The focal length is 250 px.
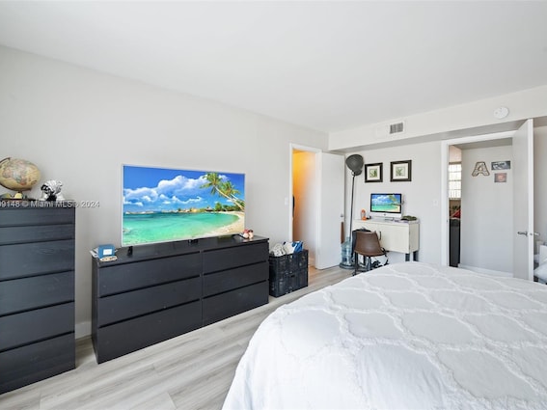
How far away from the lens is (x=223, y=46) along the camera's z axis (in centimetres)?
205

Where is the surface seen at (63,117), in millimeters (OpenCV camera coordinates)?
(-1830, -766, 2312)

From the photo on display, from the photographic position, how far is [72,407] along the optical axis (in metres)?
1.61

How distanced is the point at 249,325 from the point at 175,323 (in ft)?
2.28

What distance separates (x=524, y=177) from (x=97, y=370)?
14.4 ft

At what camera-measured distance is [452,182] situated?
4.83 m

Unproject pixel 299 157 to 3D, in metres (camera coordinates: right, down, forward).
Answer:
(0.51, -0.90, 4.83)

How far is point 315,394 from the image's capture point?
91 centimetres

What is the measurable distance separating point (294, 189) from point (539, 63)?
354 cm

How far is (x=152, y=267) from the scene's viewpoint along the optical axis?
223cm

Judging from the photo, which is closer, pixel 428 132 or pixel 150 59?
pixel 150 59

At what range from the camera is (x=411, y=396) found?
751 mm

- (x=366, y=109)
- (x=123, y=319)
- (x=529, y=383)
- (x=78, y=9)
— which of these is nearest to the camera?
(x=529, y=383)

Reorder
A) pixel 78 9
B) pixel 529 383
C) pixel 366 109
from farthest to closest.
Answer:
1. pixel 366 109
2. pixel 78 9
3. pixel 529 383

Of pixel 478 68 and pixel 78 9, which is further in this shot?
pixel 478 68

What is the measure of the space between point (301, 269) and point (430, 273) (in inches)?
73.2

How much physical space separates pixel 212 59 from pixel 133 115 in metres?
1.04

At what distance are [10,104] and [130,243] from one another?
142 cm

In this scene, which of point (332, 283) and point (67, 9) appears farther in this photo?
point (332, 283)

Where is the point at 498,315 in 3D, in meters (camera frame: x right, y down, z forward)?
(1.10, 0.54, 1.19)

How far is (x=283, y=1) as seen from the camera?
1565mm

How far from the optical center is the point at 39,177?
2.10 metres

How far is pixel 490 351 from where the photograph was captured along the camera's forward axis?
3.00ft
